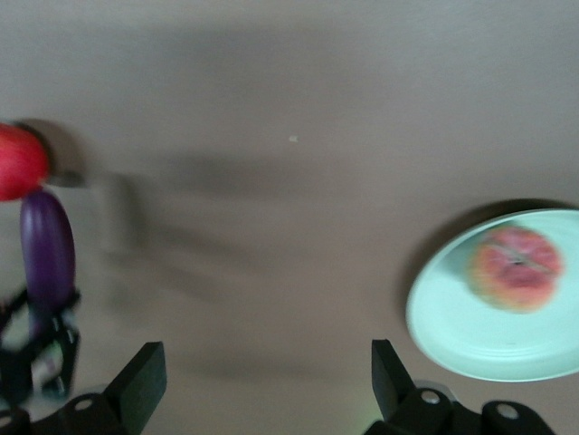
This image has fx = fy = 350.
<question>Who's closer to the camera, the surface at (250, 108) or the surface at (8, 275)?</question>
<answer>the surface at (250, 108)</answer>
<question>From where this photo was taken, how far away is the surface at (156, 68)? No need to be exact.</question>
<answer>30 cm</answer>
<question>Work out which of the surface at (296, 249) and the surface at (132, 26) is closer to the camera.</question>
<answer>the surface at (132, 26)</answer>
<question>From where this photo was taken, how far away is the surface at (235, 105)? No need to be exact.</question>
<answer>31 cm</answer>
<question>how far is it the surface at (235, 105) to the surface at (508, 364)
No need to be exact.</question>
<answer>41 cm</answer>
